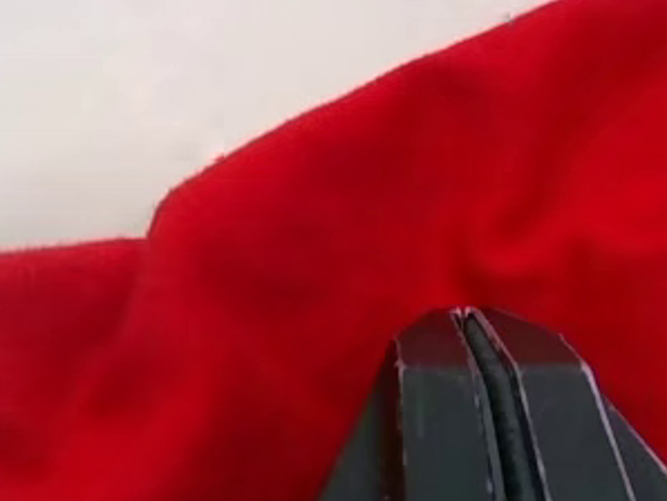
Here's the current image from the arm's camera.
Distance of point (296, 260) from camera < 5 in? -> Yes
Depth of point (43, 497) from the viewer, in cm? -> Depth: 7.1 cm.
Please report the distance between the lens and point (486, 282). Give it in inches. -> About 3.9 in.
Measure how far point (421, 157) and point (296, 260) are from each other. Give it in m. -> About 0.022 m apart.
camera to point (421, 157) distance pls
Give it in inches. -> It's roughly 4.1 in from the lens.
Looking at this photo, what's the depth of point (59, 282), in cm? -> 8.4 cm, roughly.
